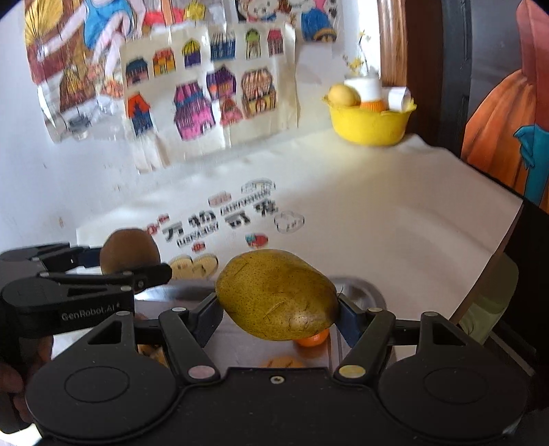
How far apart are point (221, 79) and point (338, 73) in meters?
0.305

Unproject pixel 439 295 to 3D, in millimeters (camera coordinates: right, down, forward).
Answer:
(176, 64, 235)

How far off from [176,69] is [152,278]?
387 millimetres

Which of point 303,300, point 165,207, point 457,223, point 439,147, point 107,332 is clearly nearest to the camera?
point 107,332

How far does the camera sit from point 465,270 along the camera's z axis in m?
0.249

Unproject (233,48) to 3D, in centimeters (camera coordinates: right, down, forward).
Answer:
(-8.3, -36.3, 39.2)

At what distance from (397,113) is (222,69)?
13.72 inches

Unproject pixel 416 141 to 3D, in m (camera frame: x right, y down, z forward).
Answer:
(0.333, -0.227, 0.520)

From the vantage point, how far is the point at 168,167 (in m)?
0.467

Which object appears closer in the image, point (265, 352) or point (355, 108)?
point (265, 352)

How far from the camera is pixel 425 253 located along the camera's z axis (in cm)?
28.1

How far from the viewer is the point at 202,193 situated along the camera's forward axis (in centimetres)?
44.0

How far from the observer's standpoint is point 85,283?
12.3 cm

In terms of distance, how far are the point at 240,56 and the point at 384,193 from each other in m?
0.375

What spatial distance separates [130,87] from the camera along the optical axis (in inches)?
13.22

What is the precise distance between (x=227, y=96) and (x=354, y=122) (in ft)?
0.851

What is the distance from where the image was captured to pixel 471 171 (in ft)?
1.375

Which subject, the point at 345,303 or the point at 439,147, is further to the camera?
the point at 439,147

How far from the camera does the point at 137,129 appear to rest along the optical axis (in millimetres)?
393

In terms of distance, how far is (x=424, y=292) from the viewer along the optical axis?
24.2cm

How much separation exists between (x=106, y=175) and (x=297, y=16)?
51.9 cm

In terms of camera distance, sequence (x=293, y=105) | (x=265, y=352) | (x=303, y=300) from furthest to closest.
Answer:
1. (x=293, y=105)
2. (x=265, y=352)
3. (x=303, y=300)

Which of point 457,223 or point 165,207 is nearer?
point 457,223
